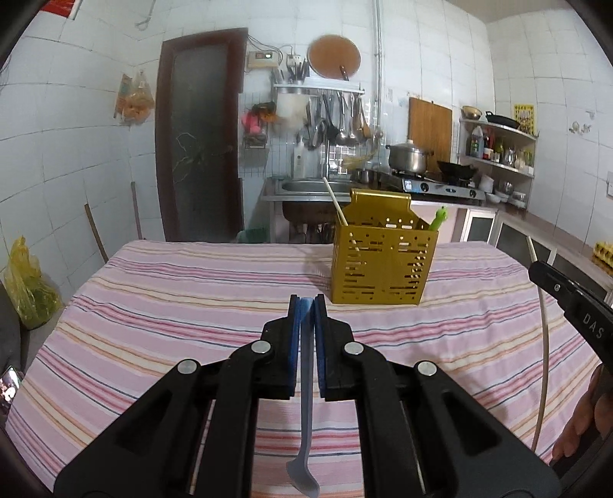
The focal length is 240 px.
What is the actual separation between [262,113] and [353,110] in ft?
1.938

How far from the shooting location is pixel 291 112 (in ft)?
4.092

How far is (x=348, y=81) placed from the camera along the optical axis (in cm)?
130.6

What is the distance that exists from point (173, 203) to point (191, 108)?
27.92 inches

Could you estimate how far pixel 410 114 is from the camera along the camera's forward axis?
1.443 metres

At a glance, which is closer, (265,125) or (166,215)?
(265,125)

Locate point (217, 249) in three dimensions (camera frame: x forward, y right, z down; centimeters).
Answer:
(49.9, -19.7, 1.2)

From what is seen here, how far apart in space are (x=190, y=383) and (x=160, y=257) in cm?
47.3

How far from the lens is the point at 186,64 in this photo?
3.741 feet

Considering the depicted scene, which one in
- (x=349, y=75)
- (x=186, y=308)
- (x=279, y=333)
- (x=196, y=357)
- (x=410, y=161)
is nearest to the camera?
(x=279, y=333)

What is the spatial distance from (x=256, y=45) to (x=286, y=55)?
223 millimetres

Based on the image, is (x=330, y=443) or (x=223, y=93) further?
(x=223, y=93)

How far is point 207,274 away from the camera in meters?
0.404

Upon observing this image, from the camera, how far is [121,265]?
39.0cm

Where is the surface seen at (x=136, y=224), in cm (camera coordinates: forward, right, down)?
(149.1, -131.1, -15.0)

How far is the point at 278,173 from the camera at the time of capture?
60.50 inches

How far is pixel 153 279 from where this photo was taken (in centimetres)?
36.8
